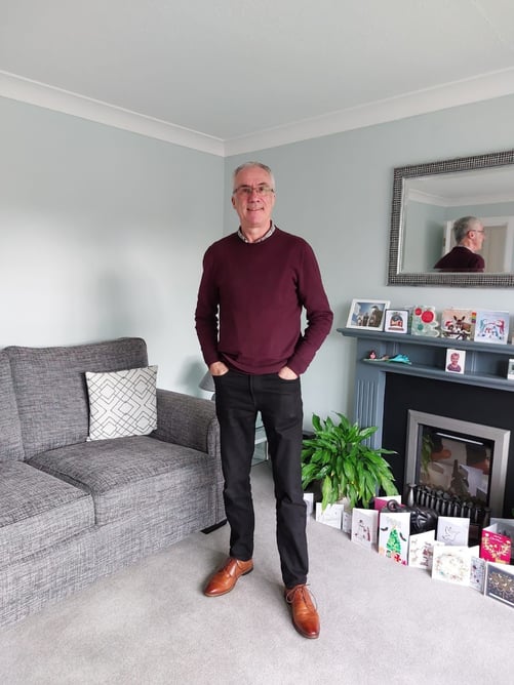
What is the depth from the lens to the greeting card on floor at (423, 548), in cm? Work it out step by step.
Opposite edges: (431, 530), (424, 570)
Physical span across the view ≈ 18.2 cm
Span in the image = sqrt((431 - 424)^2 + (570 - 530)^2) = 41 px
Focal length ≈ 510 px
Depth = focal length * physical span / span in the image = 510 * 18.2 / 41 = 226.4 cm
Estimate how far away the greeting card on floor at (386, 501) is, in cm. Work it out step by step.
Opposite edges: (373, 504), (401, 502)
Physical span across the view ≈ 14.3 cm
Span in the image = sqrt((401 - 373)^2 + (504 - 502)^2) = 28 px
Depth = focal length * physical span / span in the image = 510 * 14.3 / 28 = 260.5 cm
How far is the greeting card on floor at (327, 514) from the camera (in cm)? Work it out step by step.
Opposite edges: (314, 516), (342, 516)
Physical span across the view ≈ 14.5 cm
Span in the image = 342 - 314 = 28 px
Depth = focal length * physical span / span in the image = 510 * 14.5 / 28 = 264.1 cm
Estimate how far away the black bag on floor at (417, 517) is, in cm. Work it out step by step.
Opposite edges: (382, 509), (436, 528)
Physical span across the view ≈ 28.4 cm
Span in the image = sqrt((436 - 382)^2 + (528 - 509)^2) = 57 px
Depth = focal length * physical span / span in the image = 510 * 28.4 / 57 = 254.1 cm
